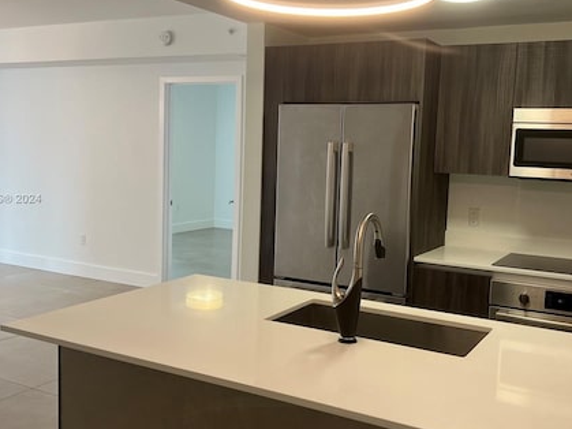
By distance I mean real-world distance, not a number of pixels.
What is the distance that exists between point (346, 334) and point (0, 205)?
686 cm

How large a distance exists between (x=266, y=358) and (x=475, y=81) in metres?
2.61

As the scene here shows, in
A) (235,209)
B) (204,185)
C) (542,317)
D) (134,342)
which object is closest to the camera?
(134,342)

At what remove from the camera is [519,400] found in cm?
168

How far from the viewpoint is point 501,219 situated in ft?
14.0

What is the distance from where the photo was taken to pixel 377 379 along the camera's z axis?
6.00 ft

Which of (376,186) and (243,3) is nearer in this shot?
(243,3)

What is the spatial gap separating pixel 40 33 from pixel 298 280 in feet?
14.2

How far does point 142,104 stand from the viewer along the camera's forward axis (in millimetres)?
6588

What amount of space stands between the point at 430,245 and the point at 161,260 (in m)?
3.31

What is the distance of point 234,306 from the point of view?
260 cm

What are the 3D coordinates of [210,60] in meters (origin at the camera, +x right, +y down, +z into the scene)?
(-0.71, -1.45, 5.98)

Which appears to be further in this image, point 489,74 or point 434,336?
point 489,74

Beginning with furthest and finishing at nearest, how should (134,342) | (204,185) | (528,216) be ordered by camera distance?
1. (204,185)
2. (528,216)
3. (134,342)

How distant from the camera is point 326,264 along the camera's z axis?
13.4 ft

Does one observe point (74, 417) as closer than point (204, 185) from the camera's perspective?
Yes

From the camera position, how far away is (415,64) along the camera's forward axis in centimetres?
376

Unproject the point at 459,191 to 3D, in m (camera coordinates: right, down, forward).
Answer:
(1.22, -0.16, 4.43)

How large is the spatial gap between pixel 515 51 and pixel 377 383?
2669 mm

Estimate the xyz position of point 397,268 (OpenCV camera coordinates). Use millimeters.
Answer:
(683, 328, 3857)

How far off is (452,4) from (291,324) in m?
2.16

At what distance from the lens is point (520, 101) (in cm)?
375

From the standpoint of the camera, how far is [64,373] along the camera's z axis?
7.87 feet
